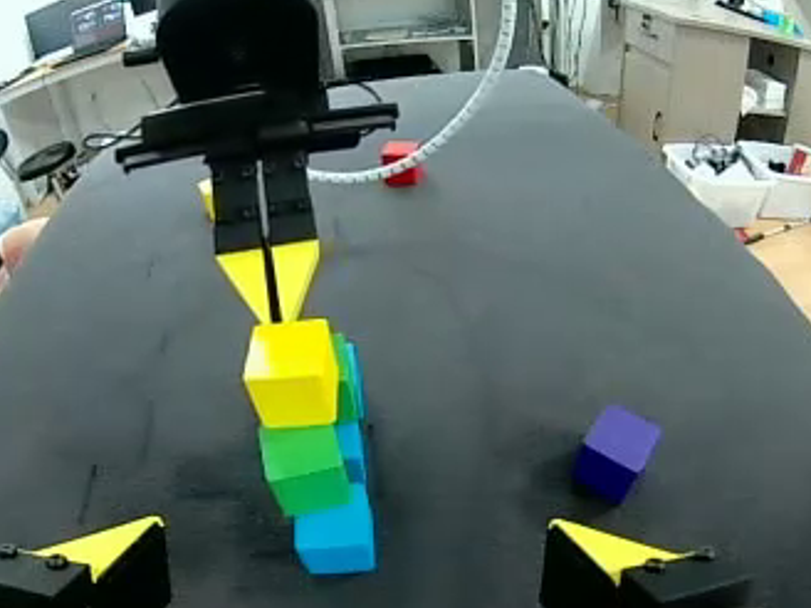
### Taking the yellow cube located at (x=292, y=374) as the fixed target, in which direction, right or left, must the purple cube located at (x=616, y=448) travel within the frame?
Left

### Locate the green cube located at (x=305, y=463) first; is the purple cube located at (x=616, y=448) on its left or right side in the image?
Right

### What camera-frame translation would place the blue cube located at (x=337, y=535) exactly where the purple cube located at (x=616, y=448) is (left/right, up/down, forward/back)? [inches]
Right by 5 inches, up by 1 inch and forward by 0 inches

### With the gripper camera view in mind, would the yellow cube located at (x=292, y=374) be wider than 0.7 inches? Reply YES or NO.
YES

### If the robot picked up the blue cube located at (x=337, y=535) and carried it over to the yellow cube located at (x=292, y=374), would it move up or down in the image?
Up

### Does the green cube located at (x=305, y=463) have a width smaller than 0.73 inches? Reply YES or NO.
NO

